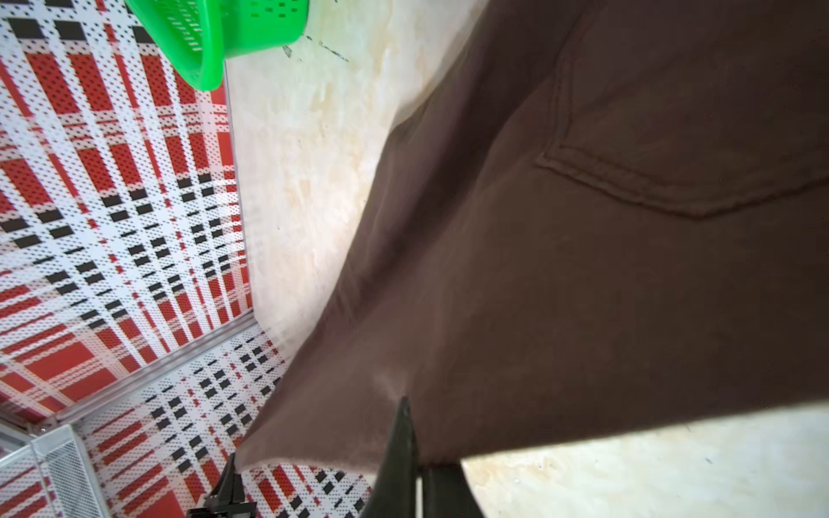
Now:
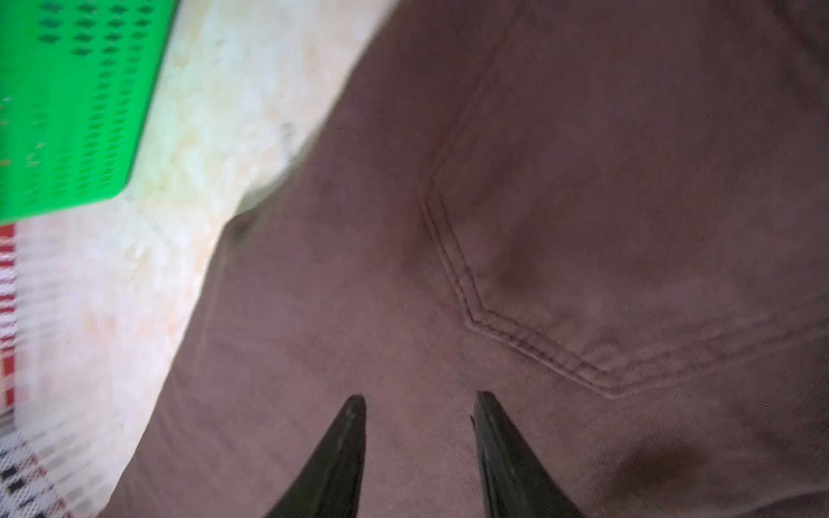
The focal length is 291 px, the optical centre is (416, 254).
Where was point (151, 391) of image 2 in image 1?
[345, 237]
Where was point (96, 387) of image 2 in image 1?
[303, 258]
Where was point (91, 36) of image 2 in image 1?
out of view
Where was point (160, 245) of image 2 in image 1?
[340, 71]
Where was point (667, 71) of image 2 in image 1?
out of view
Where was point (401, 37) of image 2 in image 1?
out of view
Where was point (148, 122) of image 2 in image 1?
out of view
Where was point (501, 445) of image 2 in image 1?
on the gripper
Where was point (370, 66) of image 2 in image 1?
out of view
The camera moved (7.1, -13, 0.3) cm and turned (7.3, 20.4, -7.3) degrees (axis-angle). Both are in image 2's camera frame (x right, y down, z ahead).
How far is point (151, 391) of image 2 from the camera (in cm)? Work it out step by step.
Same point in image 1: (345, 237)
Lens distortion: small, but non-square pixels can throw off triangulation
Estimated depth ≈ 30.4 cm
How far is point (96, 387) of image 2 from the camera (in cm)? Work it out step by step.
Same point in image 1: (303, 258)
Lens distortion: small, but non-square pixels can throw off triangulation
Estimated depth ≈ 36.7 cm
